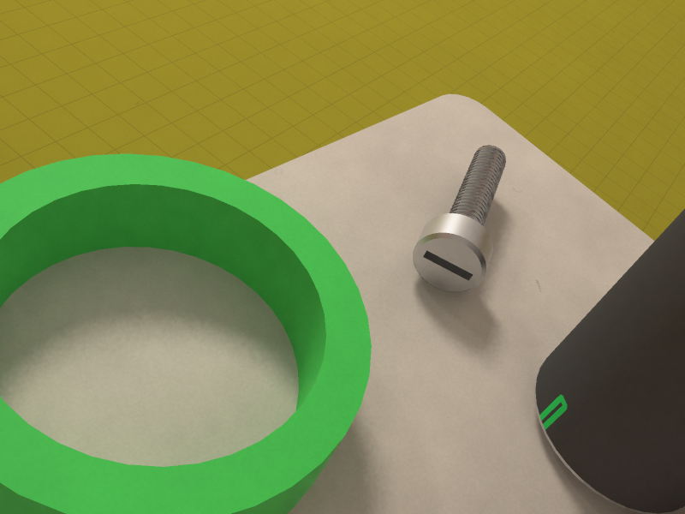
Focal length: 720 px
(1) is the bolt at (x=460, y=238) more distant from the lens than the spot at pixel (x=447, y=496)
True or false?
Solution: true
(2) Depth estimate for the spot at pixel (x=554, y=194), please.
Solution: 28.1 centimeters
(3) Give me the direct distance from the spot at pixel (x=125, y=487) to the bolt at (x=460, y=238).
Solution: 11.8 centimeters
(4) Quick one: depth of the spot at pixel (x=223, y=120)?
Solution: 24.8 centimeters
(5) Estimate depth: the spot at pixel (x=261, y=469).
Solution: 14.2 centimeters
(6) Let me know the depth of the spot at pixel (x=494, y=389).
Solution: 20.6 centimeters
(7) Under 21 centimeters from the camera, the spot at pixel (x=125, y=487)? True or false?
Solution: true
